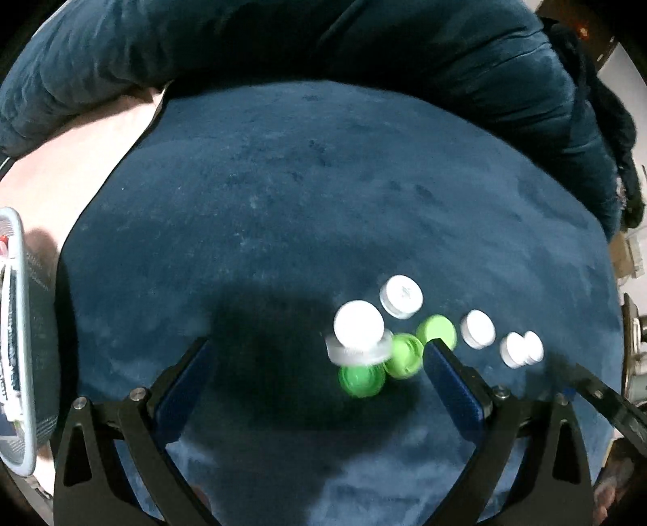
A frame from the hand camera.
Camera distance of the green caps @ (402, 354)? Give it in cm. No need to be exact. About 15 centimeters.
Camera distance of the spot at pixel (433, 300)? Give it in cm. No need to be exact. About 18 centimeters.
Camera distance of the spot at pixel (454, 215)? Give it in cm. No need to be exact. About 22 centimeters.
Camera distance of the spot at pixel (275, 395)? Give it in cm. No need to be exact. About 14 centimeters.
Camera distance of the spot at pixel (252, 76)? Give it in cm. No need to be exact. About 25 centimeters.
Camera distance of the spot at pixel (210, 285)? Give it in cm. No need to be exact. About 16 centimeters.
